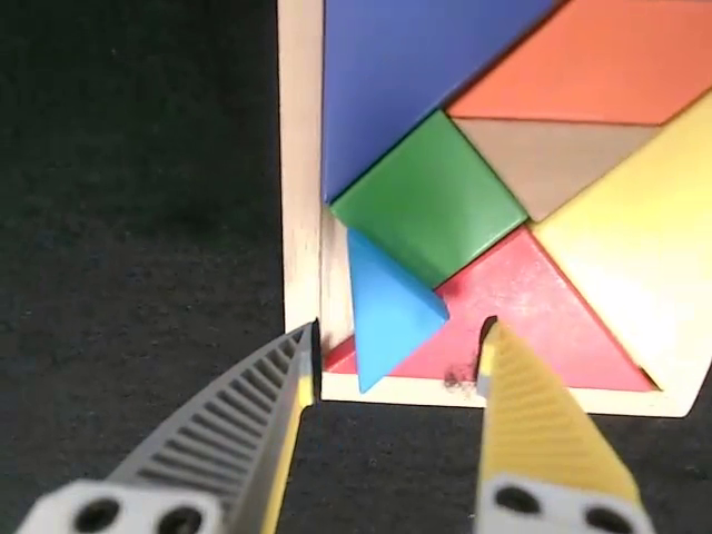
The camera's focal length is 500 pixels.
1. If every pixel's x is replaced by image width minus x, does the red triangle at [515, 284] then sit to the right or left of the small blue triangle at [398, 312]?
left
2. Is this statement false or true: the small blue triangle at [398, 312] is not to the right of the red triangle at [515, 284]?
true
